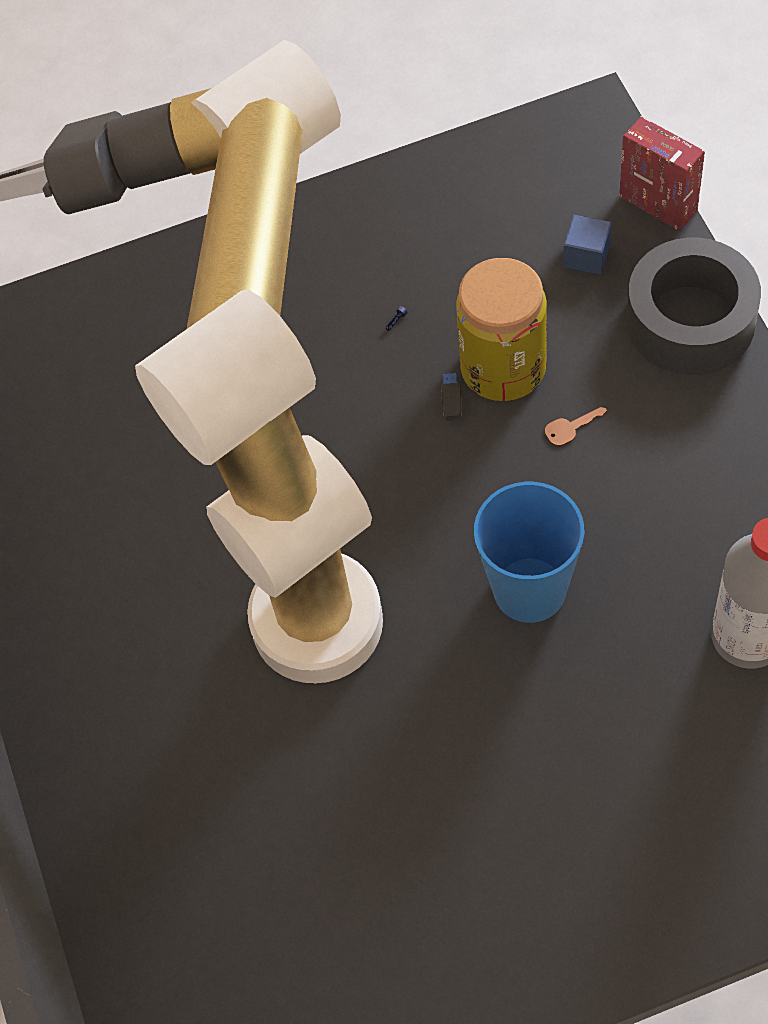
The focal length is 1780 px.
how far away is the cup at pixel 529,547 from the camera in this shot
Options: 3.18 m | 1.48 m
1.48 m
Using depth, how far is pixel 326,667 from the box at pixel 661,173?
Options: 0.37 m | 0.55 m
0.55 m
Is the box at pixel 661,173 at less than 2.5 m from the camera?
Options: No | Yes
Yes
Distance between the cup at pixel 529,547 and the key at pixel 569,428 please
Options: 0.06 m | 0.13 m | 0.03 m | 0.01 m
0.13 m
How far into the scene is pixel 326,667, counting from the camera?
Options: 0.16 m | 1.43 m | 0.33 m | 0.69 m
1.43 m
